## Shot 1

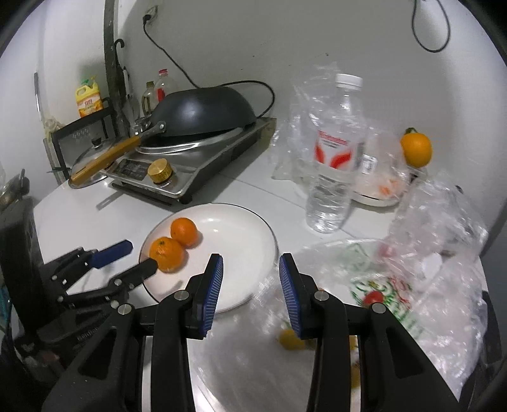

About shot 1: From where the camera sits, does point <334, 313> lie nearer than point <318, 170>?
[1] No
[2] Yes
2
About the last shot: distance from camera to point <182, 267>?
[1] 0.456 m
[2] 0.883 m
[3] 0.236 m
3
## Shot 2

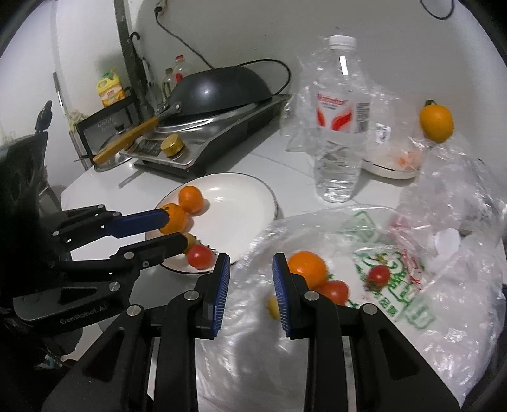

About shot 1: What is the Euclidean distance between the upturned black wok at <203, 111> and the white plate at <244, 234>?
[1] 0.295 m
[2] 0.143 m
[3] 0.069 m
1
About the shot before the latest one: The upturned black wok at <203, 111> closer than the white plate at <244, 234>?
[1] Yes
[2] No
2
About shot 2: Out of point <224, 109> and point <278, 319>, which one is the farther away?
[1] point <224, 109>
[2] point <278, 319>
1
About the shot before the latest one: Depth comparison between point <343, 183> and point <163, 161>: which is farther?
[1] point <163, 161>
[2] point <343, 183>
1
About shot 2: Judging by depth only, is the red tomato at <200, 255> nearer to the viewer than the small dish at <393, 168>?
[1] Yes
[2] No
1
